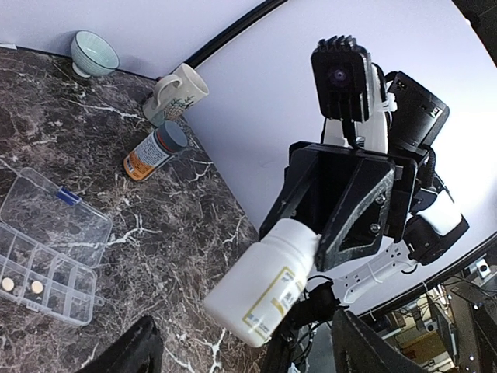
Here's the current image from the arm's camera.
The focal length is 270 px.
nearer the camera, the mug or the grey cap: The grey cap.
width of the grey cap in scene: 0.05 metres.
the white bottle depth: 0.10 metres.
